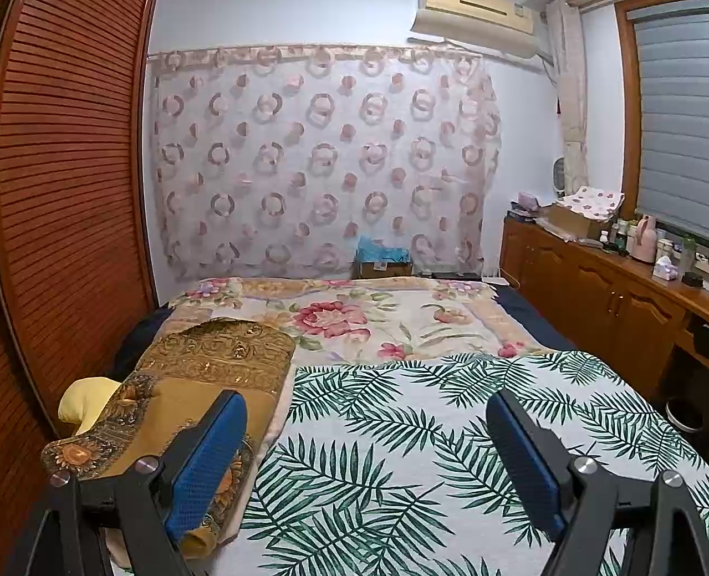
the spot at pixel <95, 266> observed depth (feet): 2.5
closer: the spot at pixel <632, 164> or the spot at pixel <571, 485>: spot at pixel <571, 485>
the spot at pixel <203, 206> to the spot at pixel <107, 350> depth separation (feet): 3.6
depth to the spot at pixel <244, 231> (feet): 6.5
